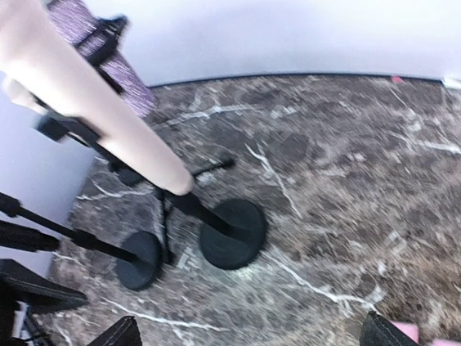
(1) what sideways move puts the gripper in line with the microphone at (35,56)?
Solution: 106 millimeters left, more or less.
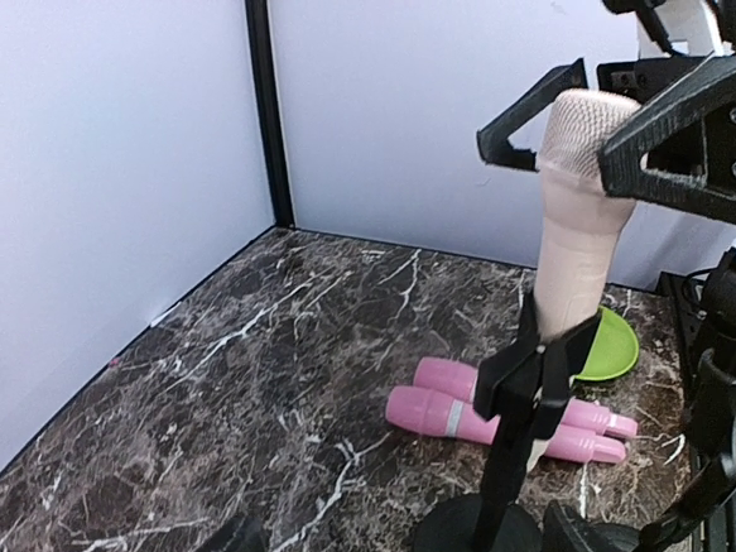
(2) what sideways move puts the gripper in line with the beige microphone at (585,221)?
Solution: 71 millimeters right, more or less.
